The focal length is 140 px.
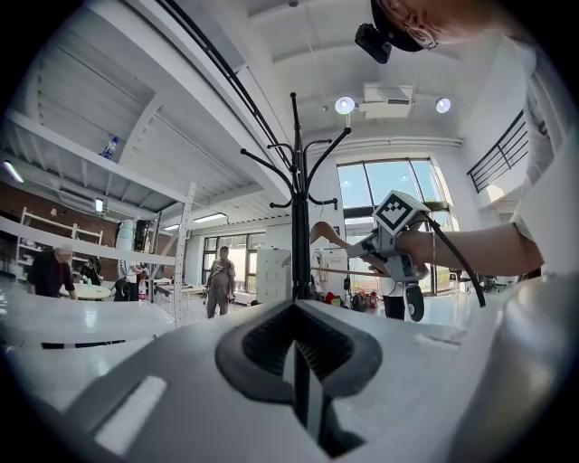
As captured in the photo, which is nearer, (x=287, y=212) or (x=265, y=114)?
(x=265, y=114)

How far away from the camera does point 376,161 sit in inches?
144.39

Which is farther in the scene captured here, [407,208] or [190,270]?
[190,270]

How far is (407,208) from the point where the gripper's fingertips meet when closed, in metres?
0.206

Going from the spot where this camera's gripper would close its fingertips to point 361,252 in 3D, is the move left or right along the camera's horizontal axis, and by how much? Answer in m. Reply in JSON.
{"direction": "right", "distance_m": 0.140}

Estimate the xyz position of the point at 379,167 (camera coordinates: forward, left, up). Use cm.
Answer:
(361.7, -278.4, 196.2)

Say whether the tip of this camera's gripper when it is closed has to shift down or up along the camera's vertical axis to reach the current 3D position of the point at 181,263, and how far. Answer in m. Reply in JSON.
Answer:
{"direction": "down", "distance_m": 0.157}

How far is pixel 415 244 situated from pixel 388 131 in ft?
17.125

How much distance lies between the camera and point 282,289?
3107mm

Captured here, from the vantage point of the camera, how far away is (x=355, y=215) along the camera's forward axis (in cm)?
356.6

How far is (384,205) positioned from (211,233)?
511.1 centimetres

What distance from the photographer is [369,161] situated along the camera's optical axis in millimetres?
3745

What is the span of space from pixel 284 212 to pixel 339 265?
79.50 inches

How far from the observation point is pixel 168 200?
0.750 m

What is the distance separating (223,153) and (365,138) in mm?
3819

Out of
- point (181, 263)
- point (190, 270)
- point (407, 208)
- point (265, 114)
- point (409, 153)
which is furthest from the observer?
point (190, 270)

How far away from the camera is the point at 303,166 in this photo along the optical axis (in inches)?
17.28

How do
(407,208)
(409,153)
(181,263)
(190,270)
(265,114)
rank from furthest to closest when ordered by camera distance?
1. (190,270)
2. (409,153)
3. (265,114)
4. (181,263)
5. (407,208)

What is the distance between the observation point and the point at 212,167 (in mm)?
1853

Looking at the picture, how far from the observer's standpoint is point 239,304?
3846 mm

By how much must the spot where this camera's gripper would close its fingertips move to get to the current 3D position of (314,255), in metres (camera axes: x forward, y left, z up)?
(3.093, -0.560, -0.555)

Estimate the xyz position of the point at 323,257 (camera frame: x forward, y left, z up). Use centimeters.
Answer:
(315.4, -77.9, -64.6)

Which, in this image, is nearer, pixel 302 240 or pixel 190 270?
pixel 302 240

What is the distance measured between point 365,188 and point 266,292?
156.70 inches

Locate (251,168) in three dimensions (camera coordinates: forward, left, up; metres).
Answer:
(1.621, 0.494, 0.788)

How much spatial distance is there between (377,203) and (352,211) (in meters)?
0.778

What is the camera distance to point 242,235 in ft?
14.309
